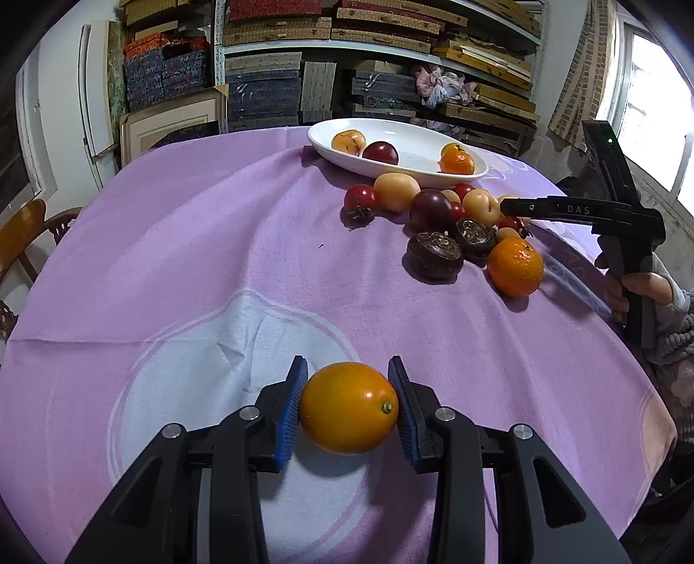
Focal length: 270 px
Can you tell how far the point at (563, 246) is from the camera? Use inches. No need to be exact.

9 in.

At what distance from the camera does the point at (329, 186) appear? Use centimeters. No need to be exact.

27 cm.

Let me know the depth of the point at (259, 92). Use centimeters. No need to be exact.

104 cm.

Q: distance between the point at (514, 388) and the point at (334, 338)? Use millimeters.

115 mm.

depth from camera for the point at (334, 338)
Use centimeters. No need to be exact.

15 cm.

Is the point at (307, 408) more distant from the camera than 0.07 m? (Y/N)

Y.

